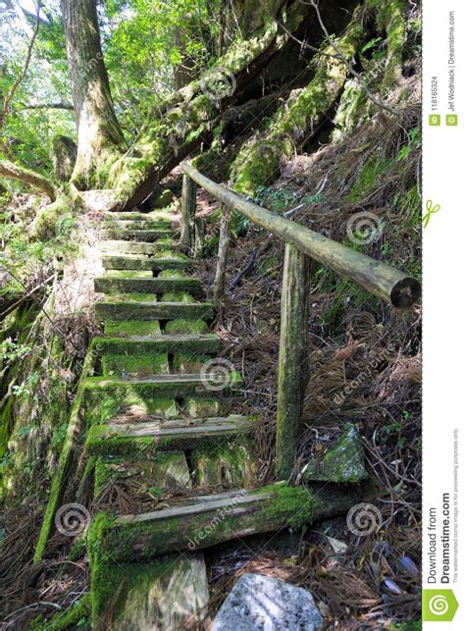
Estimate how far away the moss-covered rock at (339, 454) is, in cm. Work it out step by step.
Endpoints: (301, 472), (366, 472)
Real span ≈ 27.9 cm
Apparent span = 366 − 301 = 65 px
Focal length ≈ 390 px
Distance = focal length × real span / apparent span = 390 × 27.9 / 65 = 167.4 cm
